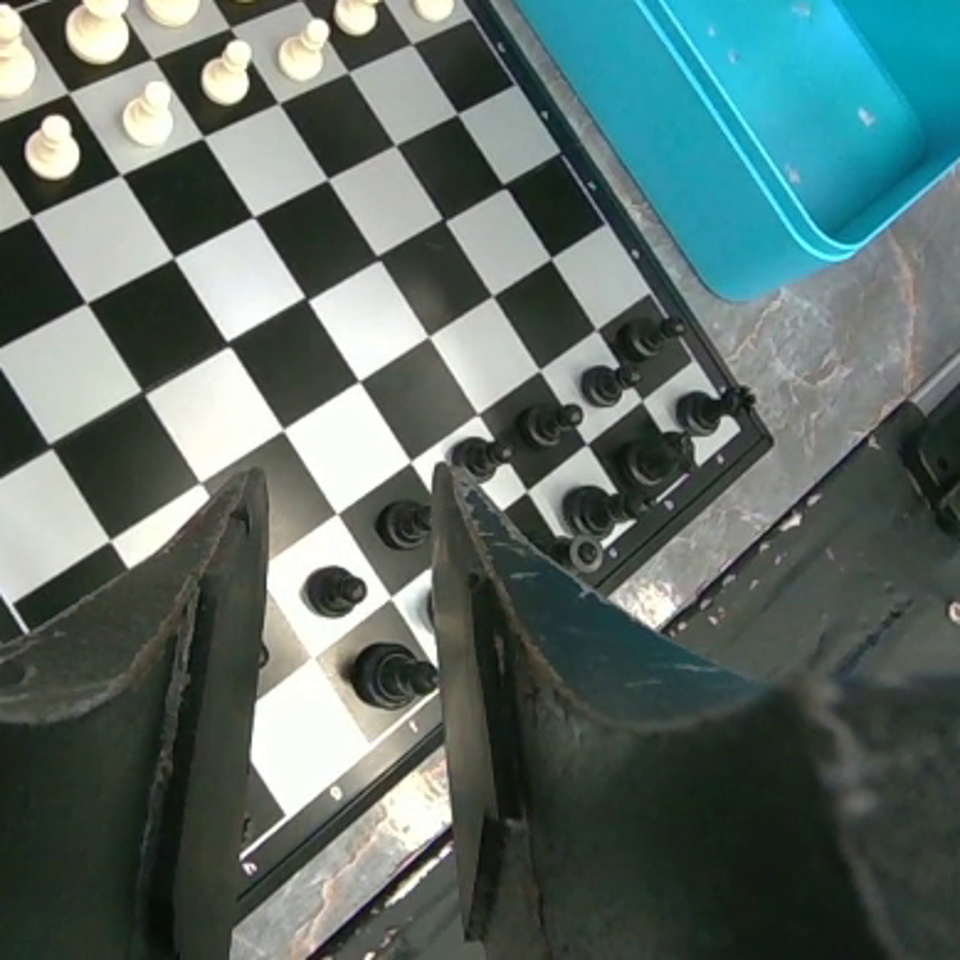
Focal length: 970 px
To bring the tool in line with the blue tray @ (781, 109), nudge it right.
From where the picture was taken, the black pawn @ (391, 677) is about 29.5 centimeters away.
In the pointing direction, the distance still to close between the jaws and the chessboard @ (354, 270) is 15.7 centimeters.
The arm's lateral step to align the jaws with the black pawn @ (391, 677) is 1.2 centimeters to the right.
The lateral offset of the chessboard from the gripper fingertips is 0.1 centimeters to the right.
